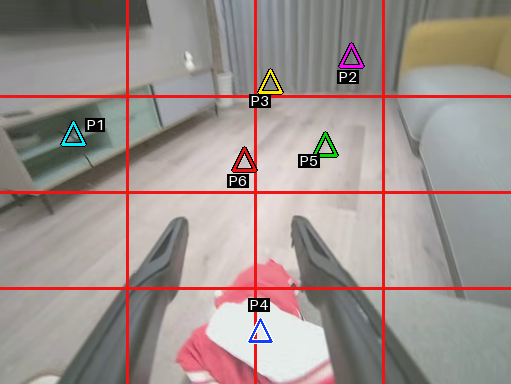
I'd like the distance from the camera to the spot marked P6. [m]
1.8 m
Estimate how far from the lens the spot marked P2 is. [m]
3.2 m
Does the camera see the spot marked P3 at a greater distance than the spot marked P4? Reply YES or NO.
YES
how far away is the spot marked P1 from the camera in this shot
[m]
1.4 m
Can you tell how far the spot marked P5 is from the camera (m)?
1.9 m
